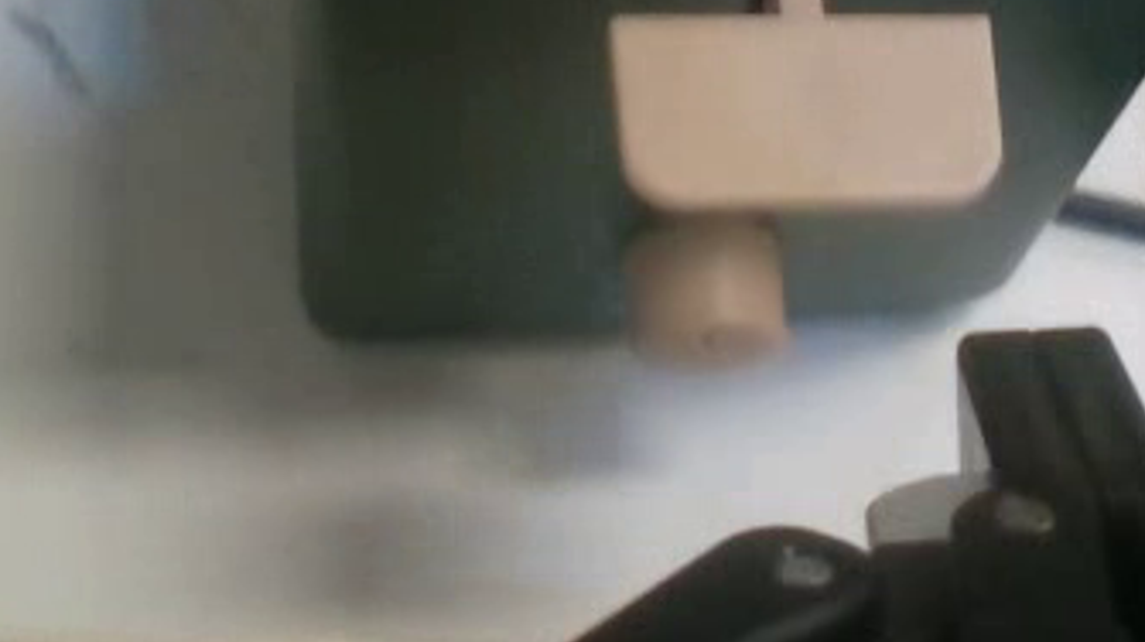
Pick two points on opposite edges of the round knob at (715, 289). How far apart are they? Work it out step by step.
True size: about 2.5 cm
Edges: (626, 294), (779, 286)
Size in pixels = sqrt((779 - 626)^2 + (294 - 286)^2) = 153 px
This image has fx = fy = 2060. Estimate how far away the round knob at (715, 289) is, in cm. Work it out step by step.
Distance from the camera = focal length * true size / size in pixels = 2060 * 2.5 / 153 = 33.7 cm
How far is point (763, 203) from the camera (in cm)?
25.4
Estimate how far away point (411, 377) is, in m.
0.382
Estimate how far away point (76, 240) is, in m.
0.385
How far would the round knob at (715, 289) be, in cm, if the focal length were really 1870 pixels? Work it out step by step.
Distance from the camera = focal length * true size / size in pixels = 1870 * 2.5 / 153 = 30.6 cm
